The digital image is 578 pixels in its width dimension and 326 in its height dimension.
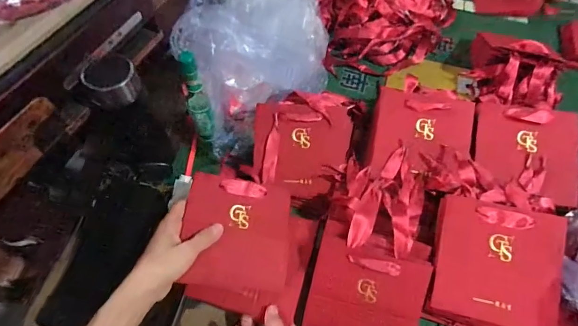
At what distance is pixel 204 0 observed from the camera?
56.3 centimetres

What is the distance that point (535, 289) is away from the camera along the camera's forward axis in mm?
420

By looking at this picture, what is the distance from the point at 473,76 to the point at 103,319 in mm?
705

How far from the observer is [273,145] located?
1.759 feet

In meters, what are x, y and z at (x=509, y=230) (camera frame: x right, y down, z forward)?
(0.271, 0.083, 0.431)

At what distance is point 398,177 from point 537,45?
381 mm

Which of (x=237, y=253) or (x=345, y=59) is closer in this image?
(x=237, y=253)

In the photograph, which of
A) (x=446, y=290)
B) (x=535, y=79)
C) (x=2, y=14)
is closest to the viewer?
(x=2, y=14)

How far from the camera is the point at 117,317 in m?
0.376

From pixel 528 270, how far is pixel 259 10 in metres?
0.526

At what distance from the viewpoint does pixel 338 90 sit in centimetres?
66.8

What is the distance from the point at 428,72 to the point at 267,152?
0.424 metres

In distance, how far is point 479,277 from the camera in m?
0.433

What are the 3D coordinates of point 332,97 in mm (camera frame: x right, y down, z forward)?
(69, -102, 548)

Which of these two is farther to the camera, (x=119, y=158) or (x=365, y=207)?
(x=119, y=158)

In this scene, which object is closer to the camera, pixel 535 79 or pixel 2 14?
pixel 2 14

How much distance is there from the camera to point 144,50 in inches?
20.78

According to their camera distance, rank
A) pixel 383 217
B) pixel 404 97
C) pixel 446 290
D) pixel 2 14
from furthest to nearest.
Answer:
pixel 404 97
pixel 383 217
pixel 446 290
pixel 2 14

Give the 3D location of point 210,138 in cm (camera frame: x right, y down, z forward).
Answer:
(-12.2, -3.9, 56.4)

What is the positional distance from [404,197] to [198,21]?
0.388 metres

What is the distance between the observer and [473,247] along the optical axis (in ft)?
1.439

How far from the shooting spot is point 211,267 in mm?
462

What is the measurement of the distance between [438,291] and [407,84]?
29.7 centimetres
